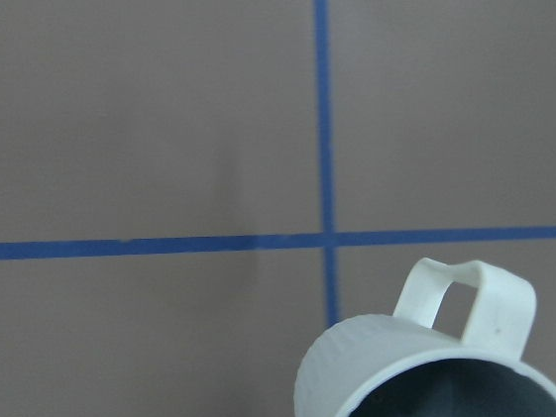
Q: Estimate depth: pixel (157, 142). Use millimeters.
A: 290 millimeters
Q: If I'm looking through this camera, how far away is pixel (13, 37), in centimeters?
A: 26.7 centimeters
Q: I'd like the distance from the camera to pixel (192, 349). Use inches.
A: 11.7 inches
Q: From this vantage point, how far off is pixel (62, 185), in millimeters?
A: 275 millimeters
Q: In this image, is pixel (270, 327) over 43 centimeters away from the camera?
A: nope
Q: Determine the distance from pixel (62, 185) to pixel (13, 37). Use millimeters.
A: 90 millimeters
